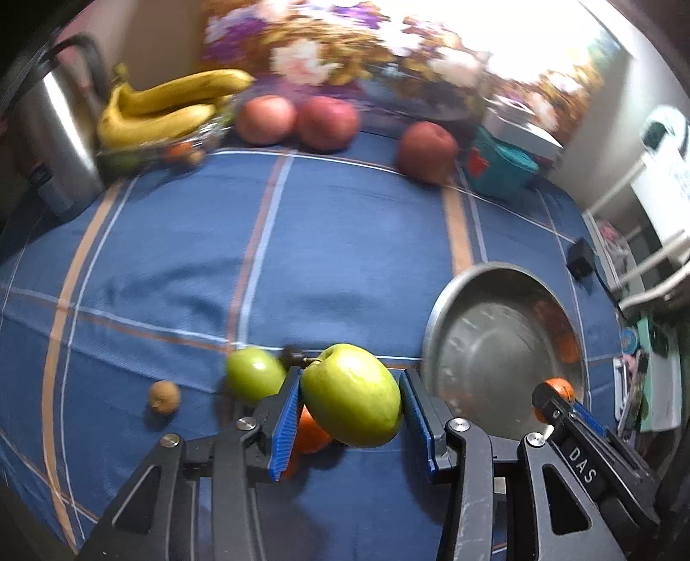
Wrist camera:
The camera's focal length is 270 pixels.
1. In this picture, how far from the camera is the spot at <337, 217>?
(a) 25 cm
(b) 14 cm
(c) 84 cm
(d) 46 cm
a
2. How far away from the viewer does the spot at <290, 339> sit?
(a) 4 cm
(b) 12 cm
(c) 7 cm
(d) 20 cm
d
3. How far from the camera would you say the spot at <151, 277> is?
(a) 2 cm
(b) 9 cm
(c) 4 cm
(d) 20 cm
d
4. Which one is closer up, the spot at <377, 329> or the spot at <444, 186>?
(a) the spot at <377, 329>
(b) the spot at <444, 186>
a
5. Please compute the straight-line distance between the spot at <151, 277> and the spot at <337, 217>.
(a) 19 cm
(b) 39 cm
a
